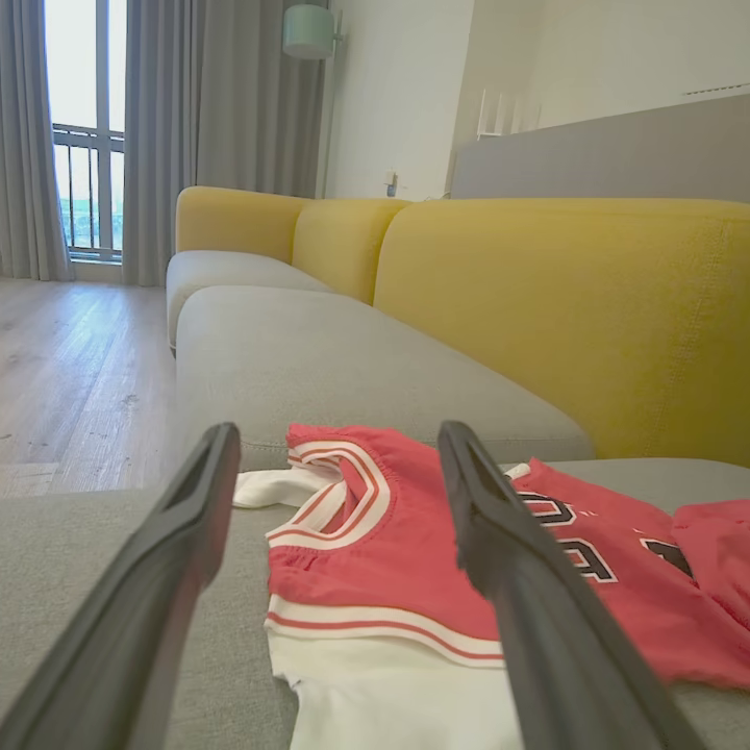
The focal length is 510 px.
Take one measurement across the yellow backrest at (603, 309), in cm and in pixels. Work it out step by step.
Actual size ≈ 40.5 cm
Endpoints: (593, 440), (613, 199)
Apparent size = sqrt((613 - 593)^2 + (440 - 199)^2) = 242 px
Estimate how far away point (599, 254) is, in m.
0.80
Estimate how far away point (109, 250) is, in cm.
341.0
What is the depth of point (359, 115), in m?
2.67
